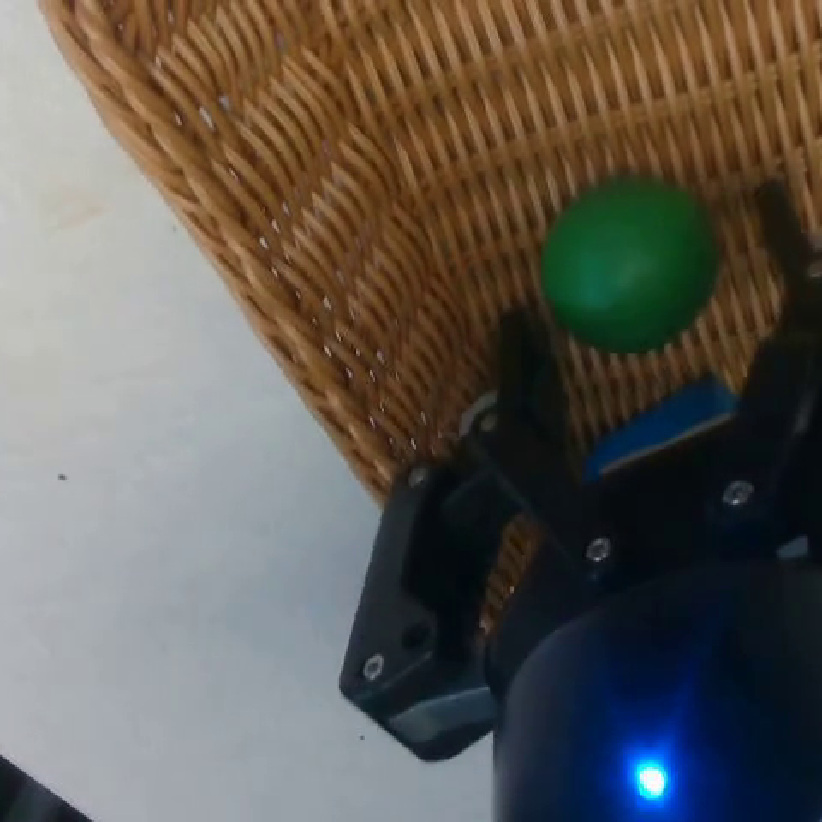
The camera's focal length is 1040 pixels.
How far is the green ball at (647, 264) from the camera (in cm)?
25.4
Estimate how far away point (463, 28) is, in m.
0.255
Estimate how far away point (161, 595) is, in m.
0.425
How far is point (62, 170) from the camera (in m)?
0.301
